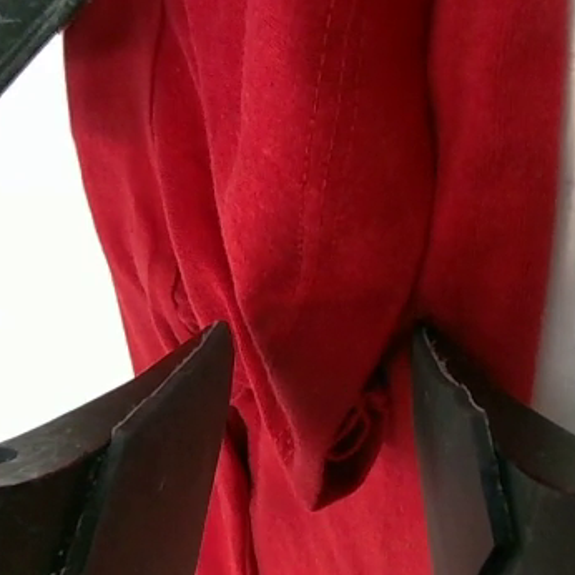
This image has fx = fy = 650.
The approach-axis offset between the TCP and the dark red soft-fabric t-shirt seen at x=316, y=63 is 2 centimetres.
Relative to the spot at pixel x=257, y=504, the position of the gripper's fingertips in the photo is higher.
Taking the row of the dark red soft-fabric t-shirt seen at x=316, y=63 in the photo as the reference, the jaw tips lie below it.
